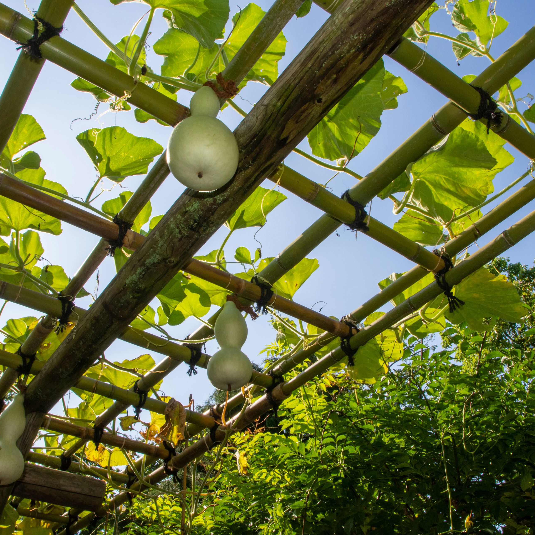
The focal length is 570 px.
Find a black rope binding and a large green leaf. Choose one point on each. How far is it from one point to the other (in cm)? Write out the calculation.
Black rope binding: at (445, 284), depth ≈ 130.6 cm
Large green leaf: at (356, 115), depth ≈ 110.5 cm
Difference in the image plane ≈ 40.8 cm
Depth difference = 130.6 − 110.5 = 20.1 cm
Distance = √(difference in the image plane² + depth difference²) = √(40.8² + 20.1²) = 45.5 cm
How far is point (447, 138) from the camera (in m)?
1.095
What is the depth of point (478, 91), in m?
0.995
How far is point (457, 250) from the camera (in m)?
1.295
